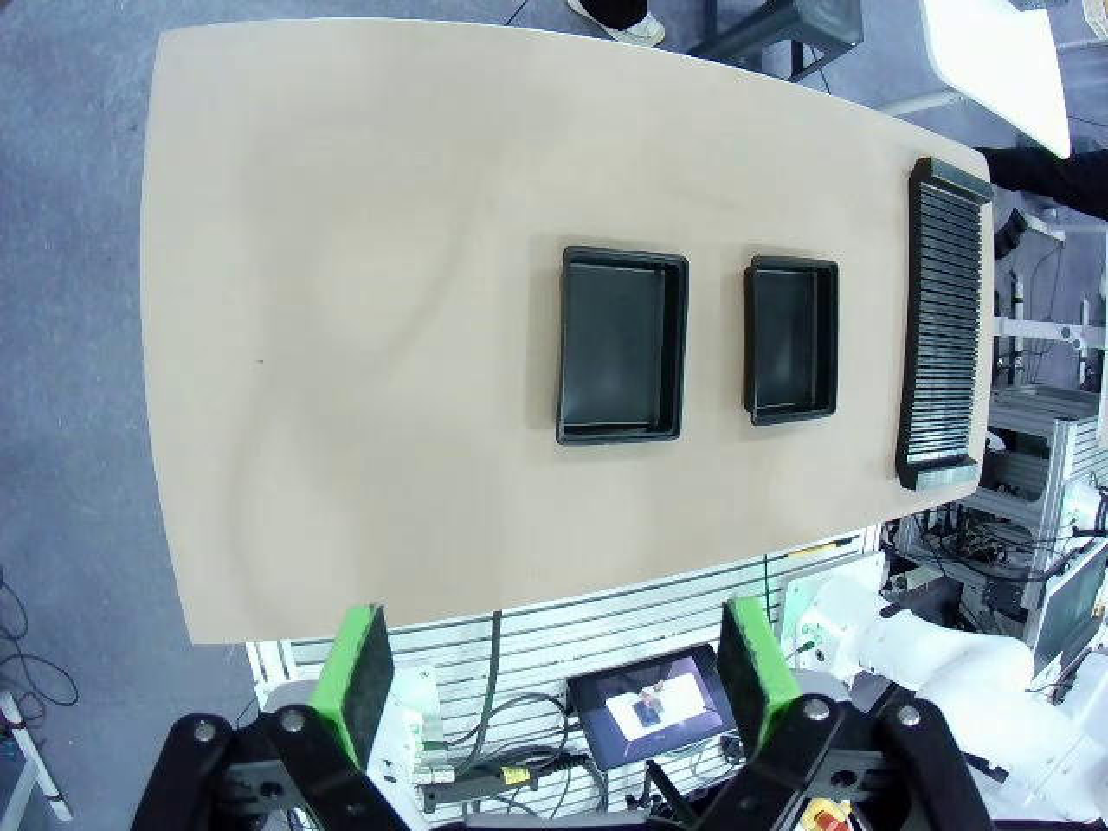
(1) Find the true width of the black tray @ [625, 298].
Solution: Around 12.7 cm across.
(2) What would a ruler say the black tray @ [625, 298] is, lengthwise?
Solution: 18.9 cm or so.
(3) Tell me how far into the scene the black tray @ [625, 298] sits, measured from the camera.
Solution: Somewhere near 62.7 cm.
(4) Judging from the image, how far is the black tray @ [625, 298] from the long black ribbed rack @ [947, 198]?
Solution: Straight line: 57.0 cm.
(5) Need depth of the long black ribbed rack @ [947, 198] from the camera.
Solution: Somewhere near 75.9 cm.
